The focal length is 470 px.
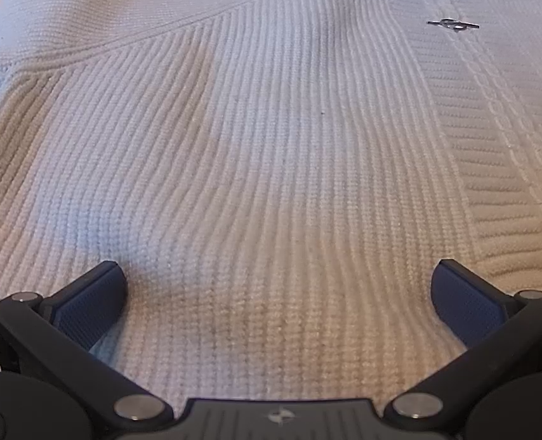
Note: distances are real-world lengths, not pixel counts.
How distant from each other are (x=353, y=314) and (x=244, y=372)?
37 millimetres

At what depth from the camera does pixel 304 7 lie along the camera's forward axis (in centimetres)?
27.0

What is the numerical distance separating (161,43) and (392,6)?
0.552ft

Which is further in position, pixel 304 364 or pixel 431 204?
pixel 431 204

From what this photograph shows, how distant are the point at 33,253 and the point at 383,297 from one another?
11.7cm

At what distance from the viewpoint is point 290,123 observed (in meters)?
0.203

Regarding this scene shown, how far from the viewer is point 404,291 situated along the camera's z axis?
0.479ft

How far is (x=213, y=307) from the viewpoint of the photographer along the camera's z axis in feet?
0.464

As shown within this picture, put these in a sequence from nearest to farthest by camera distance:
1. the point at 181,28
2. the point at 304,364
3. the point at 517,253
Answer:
the point at 304,364 → the point at 517,253 → the point at 181,28

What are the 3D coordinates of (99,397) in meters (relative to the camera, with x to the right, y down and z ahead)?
(-0.026, 0.028, 0.066)

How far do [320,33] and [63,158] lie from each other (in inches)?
6.24

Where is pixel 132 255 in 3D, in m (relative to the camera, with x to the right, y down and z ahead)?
(-0.046, 0.013, 0.153)

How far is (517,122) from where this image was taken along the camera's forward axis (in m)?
0.208

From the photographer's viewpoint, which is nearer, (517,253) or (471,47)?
(517,253)

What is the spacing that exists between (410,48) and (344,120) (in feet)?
0.293

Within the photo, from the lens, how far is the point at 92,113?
19.5 centimetres

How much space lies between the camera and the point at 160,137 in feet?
0.623

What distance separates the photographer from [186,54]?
235 mm

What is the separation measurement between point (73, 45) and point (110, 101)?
0.179ft

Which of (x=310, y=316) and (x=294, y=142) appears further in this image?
(x=294, y=142)

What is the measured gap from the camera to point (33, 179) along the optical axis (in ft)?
0.558

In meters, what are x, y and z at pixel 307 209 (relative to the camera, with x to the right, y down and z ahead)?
(0.013, -0.004, 0.169)

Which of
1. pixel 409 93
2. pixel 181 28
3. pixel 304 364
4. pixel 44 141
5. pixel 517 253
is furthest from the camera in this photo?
pixel 181 28
